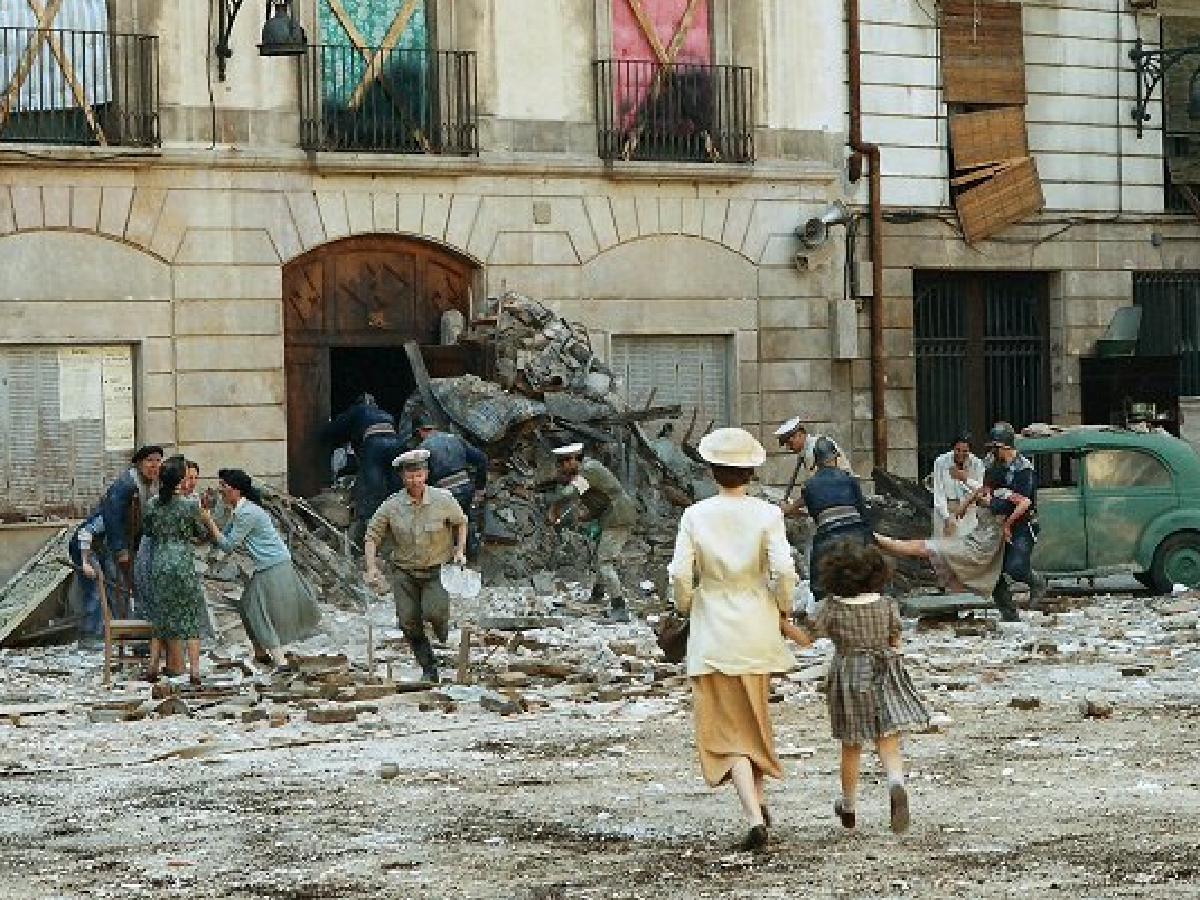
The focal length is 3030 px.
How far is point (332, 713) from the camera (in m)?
17.703
